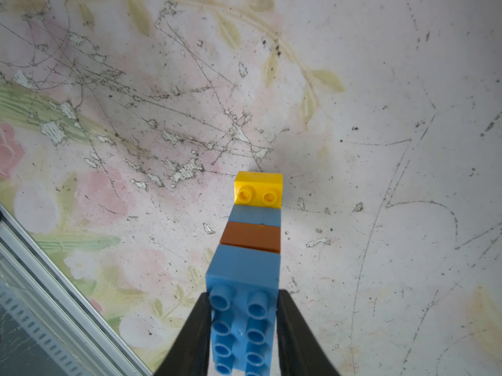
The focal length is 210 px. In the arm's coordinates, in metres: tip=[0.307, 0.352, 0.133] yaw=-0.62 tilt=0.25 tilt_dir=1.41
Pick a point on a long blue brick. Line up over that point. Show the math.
Long blue brick: at (243, 270)
Where the gripper would land: (242, 305)
Error right in the picture ≈ 0.001 m
Error up in the picture ≈ 0.016 m
Picture right, in the arm's axes = (cos(yaw), sin(yaw)) = (cos(-0.62), sin(-0.62)) = (0.814, -0.581)
Picture up, in the arm's axes = (-sin(yaw), cos(yaw)) = (0.581, 0.814)
Move = error right × picture right + error up × picture up = 0.001 × (0.814, -0.581) + 0.016 × (0.581, 0.814) = (0.010, 0.012) m
Target = tip + move = (0.307, 0.352) + (0.010, 0.012) = (0.317, 0.364) m
Distance to move = √(0.010² + 0.012²) = 0.016 m
Lined up already (within 0.02 m)? 0.016 < 0.02, so yes
